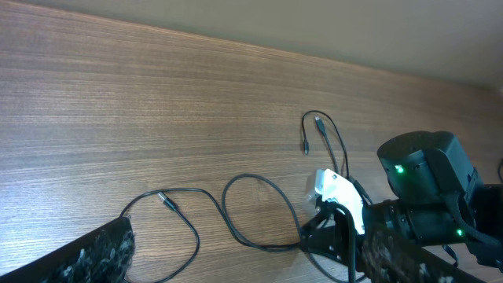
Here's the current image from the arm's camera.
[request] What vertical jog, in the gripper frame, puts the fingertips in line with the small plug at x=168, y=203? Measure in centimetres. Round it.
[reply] 15 centimeters down
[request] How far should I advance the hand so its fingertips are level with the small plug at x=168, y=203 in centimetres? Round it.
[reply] 20 centimeters
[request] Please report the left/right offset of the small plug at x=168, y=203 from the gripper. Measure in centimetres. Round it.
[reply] 11 centimeters left
